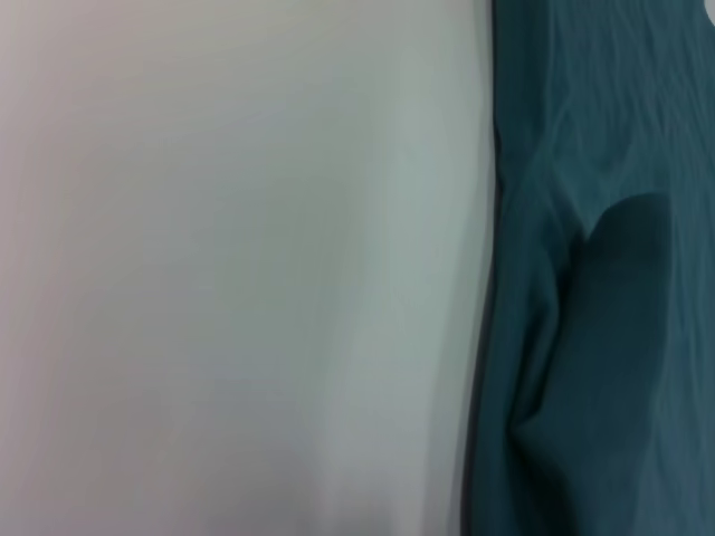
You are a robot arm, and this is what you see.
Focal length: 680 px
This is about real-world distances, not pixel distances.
direct distance the spot at pixel (x=288, y=281)–the spot at pixel (x=268, y=22) = 6.9 centimetres
est. distance the spot at pixel (x=403, y=150) to the spot at pixel (x=392, y=238) = 3.3 centimetres
farther from camera (the spot at pixel (x=669, y=37) vs the spot at pixel (x=288, y=281)) = the spot at pixel (x=669, y=37)
distance from camera to the spot at pixel (x=268, y=22) = 17.9 centimetres
camera depth of the spot at pixel (x=332, y=131) = 19.1 centimetres
